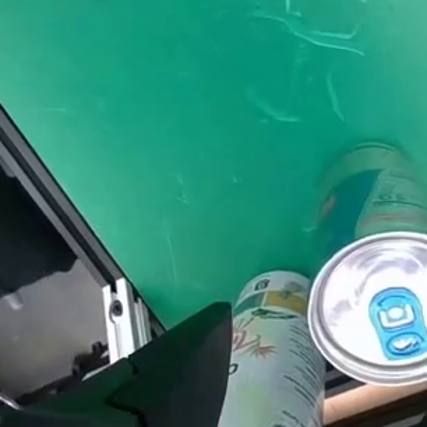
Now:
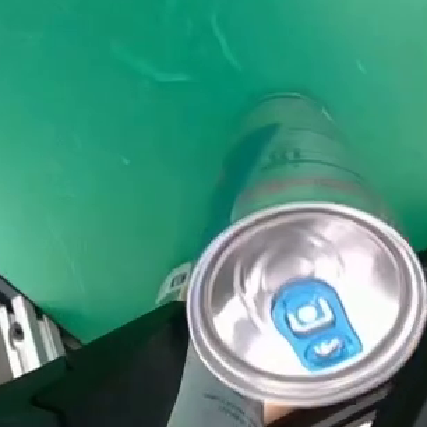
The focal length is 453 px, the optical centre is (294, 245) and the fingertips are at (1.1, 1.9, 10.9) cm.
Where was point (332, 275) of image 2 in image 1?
[418, 288]
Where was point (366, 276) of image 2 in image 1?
out of view
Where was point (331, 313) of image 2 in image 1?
[413, 315]
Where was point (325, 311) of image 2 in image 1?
[409, 314]
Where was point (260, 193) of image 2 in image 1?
[375, 221]
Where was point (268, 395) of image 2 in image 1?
[354, 372]
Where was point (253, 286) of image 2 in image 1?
[359, 288]
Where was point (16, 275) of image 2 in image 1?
[123, 259]
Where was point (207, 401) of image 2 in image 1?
[286, 381]
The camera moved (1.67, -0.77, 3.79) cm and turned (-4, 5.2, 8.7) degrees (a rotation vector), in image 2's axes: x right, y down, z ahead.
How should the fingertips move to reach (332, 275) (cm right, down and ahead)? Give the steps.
In image 1: (418, 288)
Lens distortion: small
Corrected for the turn = (418, 288) rotated by (4, -5.2, -8.7) degrees = (377, 240)
Disparity in x = 377 − 332 = 45 px
Pixels from centre = 377 − 294 = 83 px
Depth = (focal length × move right − pixels from centre × move ahead) / disparity = (453 × 1.67 − 83 × 3.79) / 45 = (756.51 − 314.57) / 45 = 441.94 / 45 = 9.8 cm
Right of the camera = (x − centre x) × depth / focal length = (332 − 294) × 9.8 / 453 = 0.8 cm
Down from the camera = (y − centre y) × depth / focal length = (275 − 245) × 9.8 / 453 = 0.6 cm
Offset = (right, down, depth) − fingertips = (0.8, 0.6, 9.8) − (1.1, 1.9, 10.9) = (-0.3, -1.3, -1.1) cm
If I closed now, would that point be between the fingertips? maybe
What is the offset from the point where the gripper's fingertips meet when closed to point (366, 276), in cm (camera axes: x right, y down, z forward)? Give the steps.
In image 1: out of view, so can't triangulate
Depth by eye ≈ 9.8 cm
Right of the camera = (x − centre x) × depth / focal length = (366 − 294) × 9.8 / 453 = 1.6 cm
Down from the camera = (y − centre y) × depth / focal length = (276 − 245) × 9.8 / 453 = 0.7 cm
Offset = (right, down, depth) − fingertips = (1.6, 0.7, 9.8) − (1.1, 1.9, 10.9) = (0.5, -1.2, -1.1) cm
If I closed now, would that point be between the fingertips? maybe
